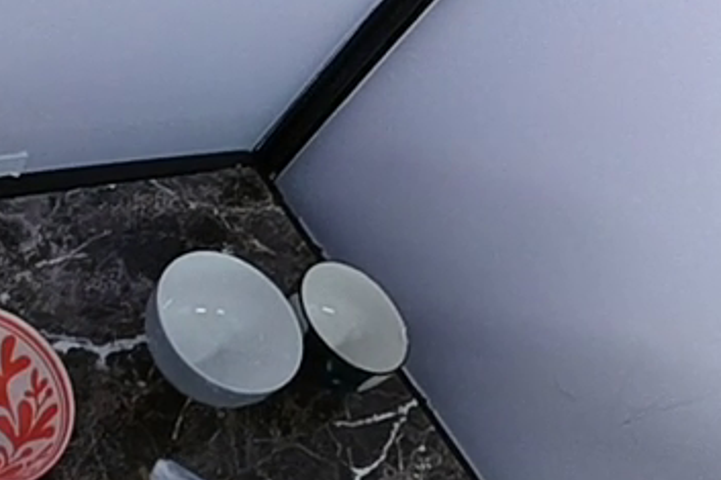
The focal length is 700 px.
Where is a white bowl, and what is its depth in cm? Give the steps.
Location: (223, 331)
Edges: (163, 274), (279, 389)
Size in the image = sqrt((279 - 163)^2 + (389 - 274)^2) = 163 px
Actual size ≈ 11.4 cm
Distance from the camera = focal length * actual size / size in the image = 700 * 11.4 / 163 = 49.0 cm
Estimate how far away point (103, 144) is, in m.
0.597
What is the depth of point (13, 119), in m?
0.490
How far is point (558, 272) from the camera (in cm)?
64.5
